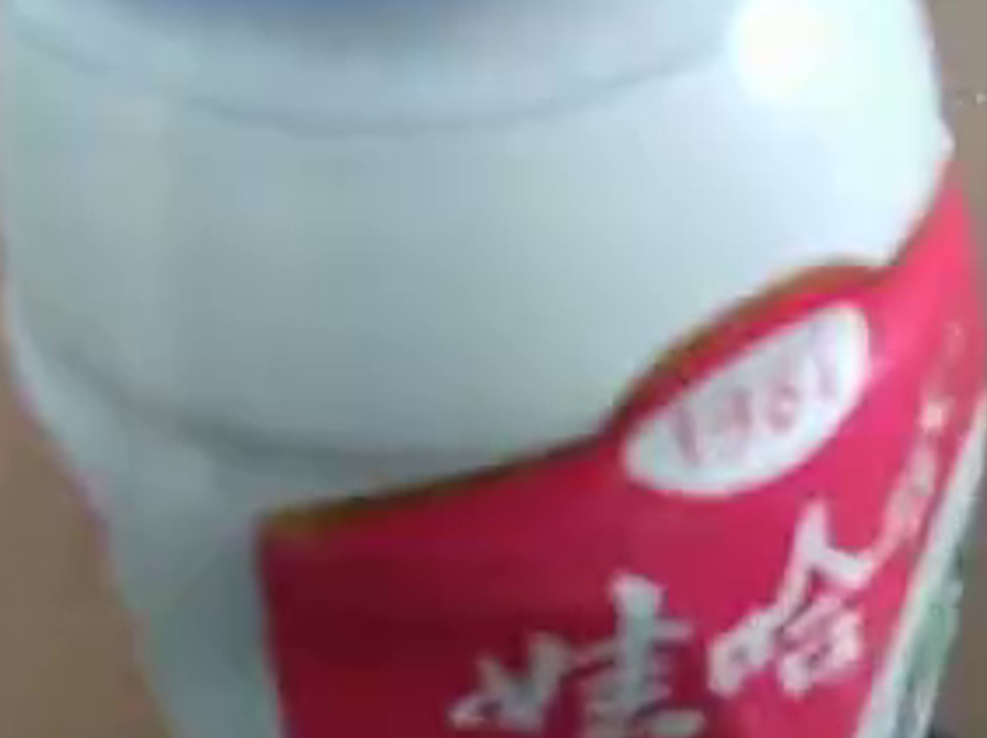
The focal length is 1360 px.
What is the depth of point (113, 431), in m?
0.069
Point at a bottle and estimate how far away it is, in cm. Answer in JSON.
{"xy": [491, 313], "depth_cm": 6.2}
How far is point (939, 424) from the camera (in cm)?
7.8
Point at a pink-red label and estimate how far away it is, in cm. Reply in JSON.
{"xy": [656, 606], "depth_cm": 7.2}
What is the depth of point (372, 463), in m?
0.066
